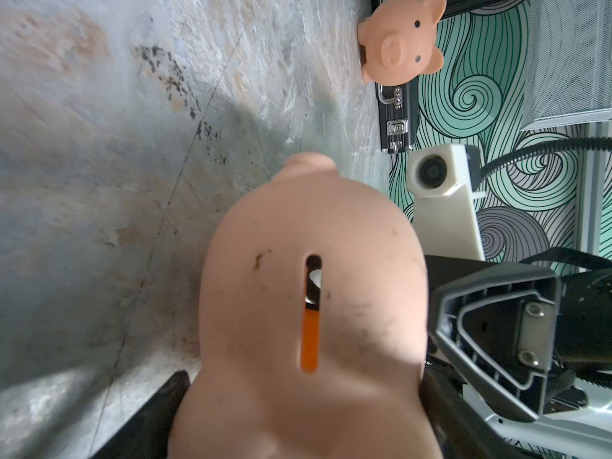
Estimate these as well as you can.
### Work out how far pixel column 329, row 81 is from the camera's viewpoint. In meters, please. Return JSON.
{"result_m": 0.286}

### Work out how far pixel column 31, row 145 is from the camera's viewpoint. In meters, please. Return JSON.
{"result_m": 0.073}

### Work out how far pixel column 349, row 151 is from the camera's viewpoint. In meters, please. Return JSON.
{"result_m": 0.357}

